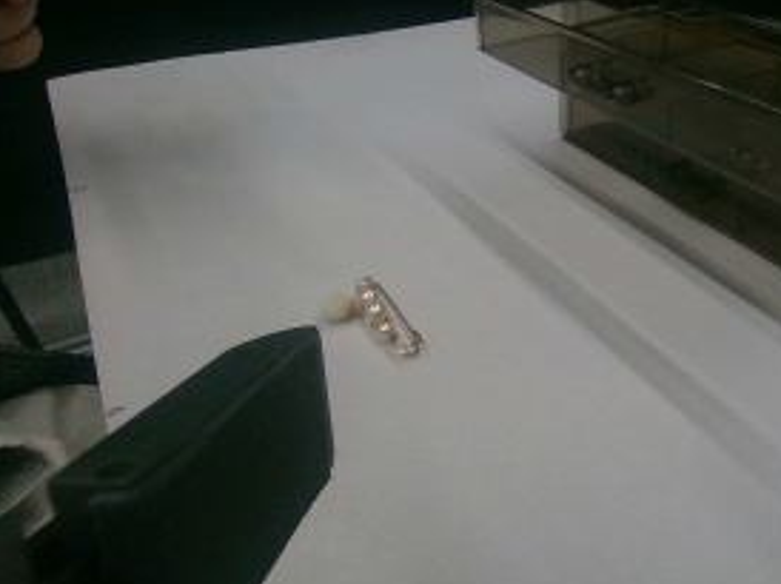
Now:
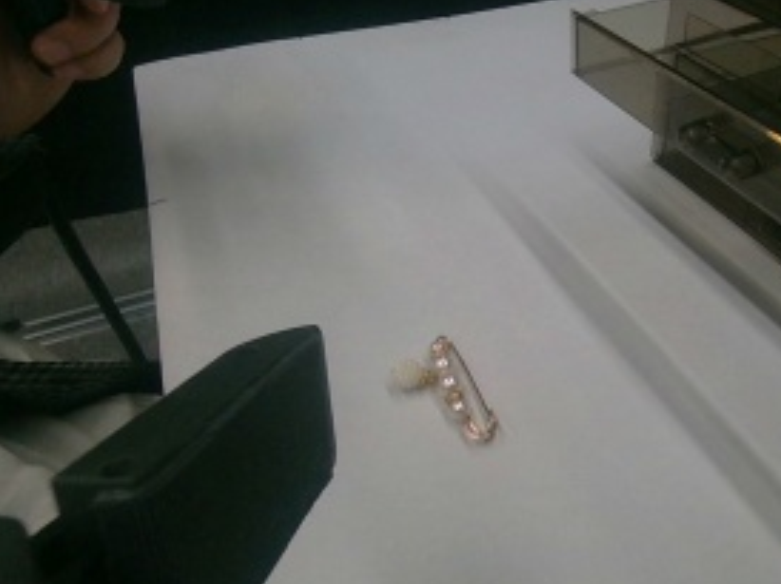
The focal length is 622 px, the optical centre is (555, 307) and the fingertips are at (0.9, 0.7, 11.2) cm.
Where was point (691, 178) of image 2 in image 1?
[596, 148]
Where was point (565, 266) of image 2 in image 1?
[482, 219]
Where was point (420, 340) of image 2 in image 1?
[346, 281]
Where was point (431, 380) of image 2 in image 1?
[358, 311]
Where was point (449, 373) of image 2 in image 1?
[375, 302]
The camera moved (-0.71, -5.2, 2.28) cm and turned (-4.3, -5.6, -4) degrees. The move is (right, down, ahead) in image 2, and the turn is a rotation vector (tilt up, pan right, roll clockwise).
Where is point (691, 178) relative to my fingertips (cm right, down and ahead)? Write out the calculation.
In image 1: (596, 148)
Lens distortion: small
With the camera's turn undone = (596, 148) rotated by (4.3, 5.6, 4) degrees = (672, 100)
Shift in y = 100 - 178 = -78 px
Pixels from centre = 100 - 307 = -207 px
Depth = (focal length * move down - pixels from centre * move ahead) / shift = (622 * (-5.2) - (-207) * 2.28) / (-78) = (-3234.4 - (-471.96)) / (-78) = -2762.44 / (-78) = 35.4 cm
Right of the camera = (x - centre x) * depth / focal length = (691 - 555) * 35.4 / 622 = 7.7 cm
Down from the camera = (y - centre y) * depth / focal length = (178 - 307) * 35.4 / 622 = -7.3 cm
From the fingertips = (right, down, depth) - fingertips = (7.7, -7.3, 35.4) - (0.9, 0.7, 11.2) = (6.8, -8.0, 24.2) cm
Would the fingertips close on that exact spot? no
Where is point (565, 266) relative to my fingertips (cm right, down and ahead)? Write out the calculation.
In image 1: (482, 219)
Lens distortion: small
With the camera's turn undone = (482, 219) rotated by (4.3, 5.6, 4) degrees = (551, 169)
Shift in y = 169 - 266 = -97 px
Pixels from centre = 169 - 307 = -138 px
Depth = (focal length * move down - pixels from centre * move ahead) / shift = (622 * (-5.2) - (-138) * 2.28) / (-97) = (-3234.4 - (-314.64)) / (-97) = -2919.76 / (-97) = 30.1 cm
Right of the camera = (x - centre x) * depth / focal length = (565 - 555) * 30.1 / 622 = 0.5 cm
Down from the camera = (y - centre y) * depth / focal length = (266 - 307) * 30.1 / 622 = -2.0 cm
From the fingertips = (right, down, depth) - fingertips = (0.5, -2.0, 30.1) - (0.9, 0.7, 11.2) = (-0.4, -2.7, 18.9) cm
Would the fingertips close on that exact spot? no
